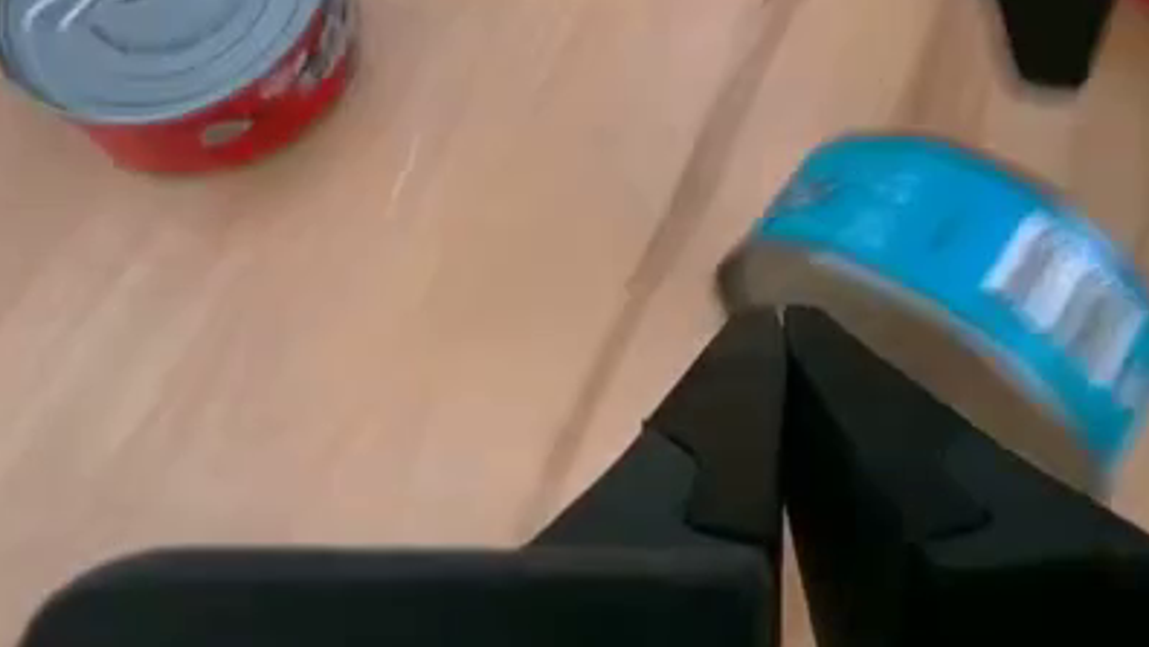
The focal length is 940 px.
which is tinier in reality, the red-sided tin at pixel (169, 21) or the barcode at pixel (1048, 279)? the barcode
Pretend the robot grabs the red-sided tin at pixel (169, 21) and brings it to the barcode at pixel (1048, 279). Does the gripper carry it left or right in the frame? right
Is the blue-sided tuna tin at pixel (912, 239) on the right-hand or left-hand side of the red-sided tin at pixel (169, 21) in this picture? right
Image question: is the red-sided tin at pixel (169, 21) up or down from the blue-sided tuna tin at pixel (912, 239)? up
For moving the barcode at pixel (1048, 279) to the red-sided tin at pixel (169, 21), state the direction in the image: up or down. up
Imagine the robot picked up the red-sided tin at pixel (169, 21) and placed it at the barcode at pixel (1048, 279). Would it have moved the object closer to the camera or farther from the camera? closer
Which is it for the red-sided tin at pixel (169, 21) to reach the blue-sided tuna tin at pixel (912, 239): farther from the camera, or closer to it? closer
